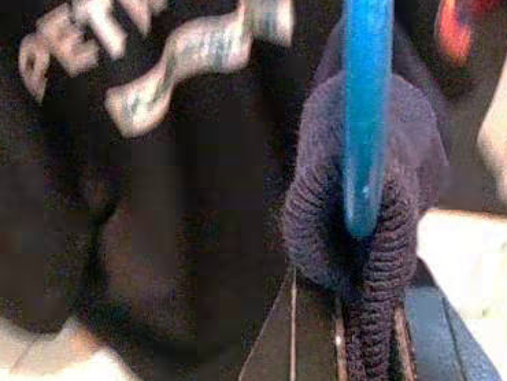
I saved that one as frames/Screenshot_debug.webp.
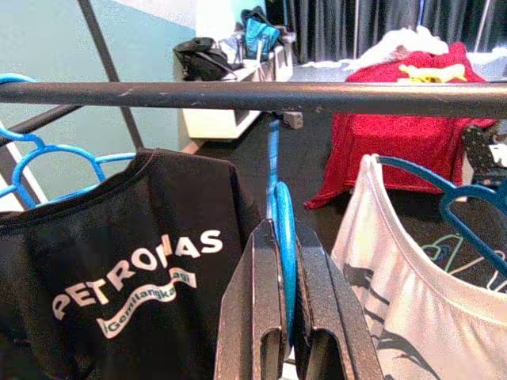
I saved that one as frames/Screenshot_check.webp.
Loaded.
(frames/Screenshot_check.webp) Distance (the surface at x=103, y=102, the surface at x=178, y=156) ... 136 millimeters
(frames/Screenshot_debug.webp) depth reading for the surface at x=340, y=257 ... 74 millimeters
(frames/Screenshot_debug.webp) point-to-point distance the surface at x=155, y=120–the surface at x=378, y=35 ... 319 millimeters
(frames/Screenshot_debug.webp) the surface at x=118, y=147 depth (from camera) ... 369 millimeters
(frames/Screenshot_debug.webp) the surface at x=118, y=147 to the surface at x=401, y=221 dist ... 320 millimeters
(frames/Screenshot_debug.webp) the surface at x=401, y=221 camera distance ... 68 millimeters
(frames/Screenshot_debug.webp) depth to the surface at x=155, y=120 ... 368 millimeters
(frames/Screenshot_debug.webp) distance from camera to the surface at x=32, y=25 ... 305 millimeters
